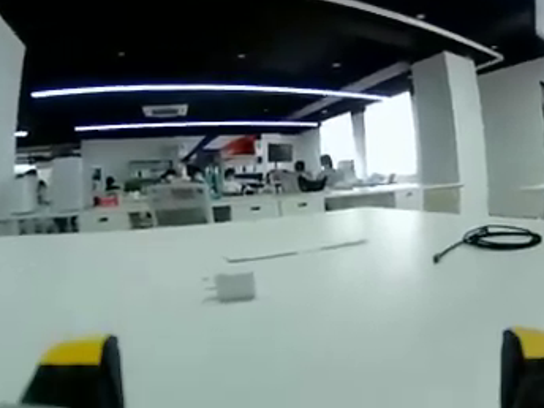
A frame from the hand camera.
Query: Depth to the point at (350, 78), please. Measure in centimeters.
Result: around 525 centimeters
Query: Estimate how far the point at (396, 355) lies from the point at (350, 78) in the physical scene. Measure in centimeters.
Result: around 563 centimeters
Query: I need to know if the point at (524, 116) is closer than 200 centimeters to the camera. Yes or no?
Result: no
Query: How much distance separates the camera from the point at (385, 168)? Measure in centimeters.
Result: around 577 centimeters
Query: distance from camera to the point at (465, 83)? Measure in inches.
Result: around 157 inches
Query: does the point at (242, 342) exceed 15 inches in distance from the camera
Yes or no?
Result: no
